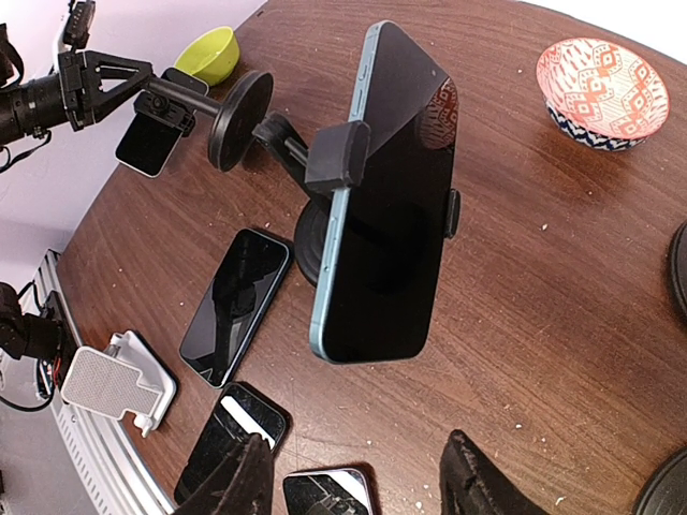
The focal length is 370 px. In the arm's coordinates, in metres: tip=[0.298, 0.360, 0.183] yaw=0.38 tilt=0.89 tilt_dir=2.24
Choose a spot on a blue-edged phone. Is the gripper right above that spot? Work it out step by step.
Blue-edged phone: pixel (378, 279)
Spot straight below the gripper: (434, 423)
Offset right in the picture ≈ 0.000 m
Offset up in the picture ≈ 0.062 m
Picture right, in the arm's axes = (cos(yaw), sin(yaw)) = (cos(0.38), sin(0.38)) = (0.929, 0.371)
Picture up, in the arm's axes = (-sin(yaw), cos(yaw)) = (-0.371, 0.929)
Move = offset right · picture right + offset up · picture up = 0.000 · (0.929, 0.371) + 0.062 · (-0.371, 0.929) = (-0.023, 0.058) m
Target = tip + move = (0.298, 0.360) + (-0.023, 0.058) = (0.275, 0.418) m
Length of the move = √((-0.023)² + 0.058²) = 0.062 m
Lined up (within 0.02 m)? 0.062 ≥ 0.02, so no
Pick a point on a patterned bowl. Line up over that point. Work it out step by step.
Patterned bowl: pixel (607, 99)
Spot straight below the gripper: (434, 423)
Offset right in the picture ≈ 0.203 m
Offset up in the picture ≈ 0.246 m
Picture right, in the arm's axes = (cos(yaw), sin(yaw)) = (cos(0.38), sin(0.38)) = (0.929, 0.371)
Picture up, in the arm's axes = (-sin(yaw), cos(yaw)) = (-0.371, 0.929)
Move = offset right · picture right + offset up · picture up = 0.203 · (0.929, 0.371) + 0.246 · (-0.371, 0.929) = (0.097, 0.304) m
Target = tip + move = (0.298, 0.360) + (0.097, 0.304) = (0.395, 0.664) m
Length of the move = √(0.097² + 0.304²) = 0.319 m
Lined up already (within 0.02 m)? 0.319 ≥ 0.02, so no
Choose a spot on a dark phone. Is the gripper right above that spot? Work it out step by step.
Dark phone: pixel (256, 263)
Spot straight below the gripper: (434, 423)
Offset right in the picture ≈ -0.149 m
Offset up in the picture ≈ 0.144 m
Picture right, in the arm's axes = (cos(yaw), sin(yaw)) = (cos(0.38), sin(0.38)) = (0.929, 0.371)
Picture up, in the arm's axes = (-sin(yaw), cos(yaw)) = (-0.371, 0.929)
Move = offset right · picture right + offset up · picture up = -0.149 · (0.929, 0.371) + 0.144 · (-0.371, 0.929) = (-0.192, 0.078) m
Target = tip + move = (0.298, 0.360) + (-0.192, 0.078) = (0.106, 0.438) m
Length of the move = √((-0.192)² + 0.078²) = 0.207 m
Lined up (within 0.02 m)? 0.207 ≥ 0.02, so no
